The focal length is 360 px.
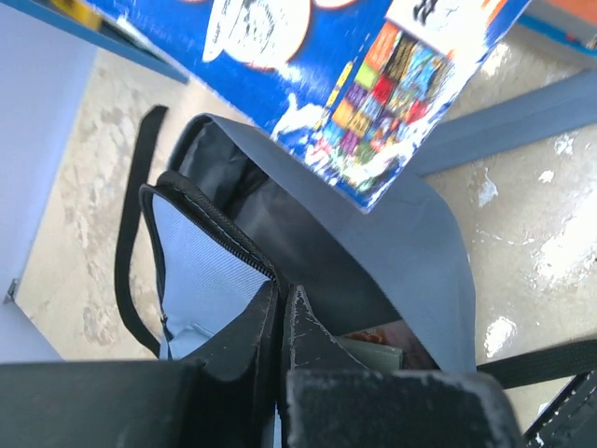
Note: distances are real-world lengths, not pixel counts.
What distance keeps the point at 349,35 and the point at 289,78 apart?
0.024 meters

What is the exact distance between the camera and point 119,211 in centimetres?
52.9

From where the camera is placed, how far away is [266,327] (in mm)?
93

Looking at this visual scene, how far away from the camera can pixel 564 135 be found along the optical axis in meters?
0.303

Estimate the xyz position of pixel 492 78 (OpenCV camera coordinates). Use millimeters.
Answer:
(169, -133, 323)

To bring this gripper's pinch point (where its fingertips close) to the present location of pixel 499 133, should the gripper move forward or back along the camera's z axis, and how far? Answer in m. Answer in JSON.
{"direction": "forward", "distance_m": 0.167}

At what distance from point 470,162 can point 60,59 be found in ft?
1.900

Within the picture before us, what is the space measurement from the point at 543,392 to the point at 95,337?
592 mm

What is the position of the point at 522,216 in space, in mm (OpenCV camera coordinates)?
(193, -10, 318)

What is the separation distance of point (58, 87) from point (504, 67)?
23.62 inches

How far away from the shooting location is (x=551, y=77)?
11.99 inches

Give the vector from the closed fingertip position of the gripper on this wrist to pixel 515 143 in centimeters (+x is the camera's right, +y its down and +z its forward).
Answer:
(19.2, -9.7, 16.5)

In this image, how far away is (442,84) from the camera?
0.105m

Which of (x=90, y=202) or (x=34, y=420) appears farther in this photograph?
(x=90, y=202)

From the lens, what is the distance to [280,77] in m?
0.126

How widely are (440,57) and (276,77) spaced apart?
0.054 metres

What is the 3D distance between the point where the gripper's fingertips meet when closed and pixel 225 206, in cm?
21.2

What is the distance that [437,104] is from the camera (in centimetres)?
10.7

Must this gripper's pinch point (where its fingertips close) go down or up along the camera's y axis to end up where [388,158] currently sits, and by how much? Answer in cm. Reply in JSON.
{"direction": "up", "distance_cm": 4.7}

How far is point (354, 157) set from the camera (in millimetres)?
123

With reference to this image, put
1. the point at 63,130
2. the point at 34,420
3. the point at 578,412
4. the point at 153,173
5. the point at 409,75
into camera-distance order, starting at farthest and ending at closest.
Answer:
the point at 63,130
the point at 153,173
the point at 578,412
the point at 409,75
the point at 34,420

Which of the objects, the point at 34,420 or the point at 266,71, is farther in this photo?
the point at 266,71

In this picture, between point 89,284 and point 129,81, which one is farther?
point 89,284

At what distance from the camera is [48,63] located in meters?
0.519

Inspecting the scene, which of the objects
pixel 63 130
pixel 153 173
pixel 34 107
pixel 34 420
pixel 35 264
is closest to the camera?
pixel 34 420

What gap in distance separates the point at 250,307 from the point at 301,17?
93 mm

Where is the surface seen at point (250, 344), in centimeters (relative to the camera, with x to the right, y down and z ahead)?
(-1.2, 2.6, 8.1)
